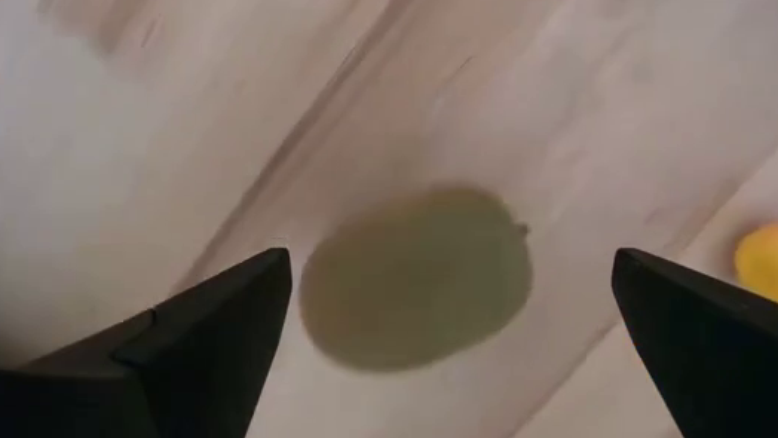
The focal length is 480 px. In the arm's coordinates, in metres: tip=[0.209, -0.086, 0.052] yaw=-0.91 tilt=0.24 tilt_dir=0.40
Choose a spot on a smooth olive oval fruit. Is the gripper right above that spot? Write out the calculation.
Smooth olive oval fruit: pixel (416, 276)
Where the gripper would land: (429, 223)
Offset right in the picture ≈ -0.005 m
Offset up in the picture ≈ -0.020 m
Picture right, in the arm's axes = (cos(yaw), sin(yaw)) = (cos(-0.91), sin(-0.91)) = (0.614, -0.790)
Picture up, in the arm's axes = (-sin(yaw), cos(yaw)) = (0.790, 0.614)
Move = offset right × picture right + offset up × picture up = -0.005 × (0.614, -0.790) + (-0.020) × (0.790, 0.614) = (-0.019, -0.008) m
Target = tip + move = (0.209, -0.086) + (-0.019, -0.008) = (0.190, -0.094) m
Distance to move = √((-0.019)² + (-0.008)²) = 0.021 m
Lined up (within 0.02 m)? 0.021 ≥ 0.02, so no
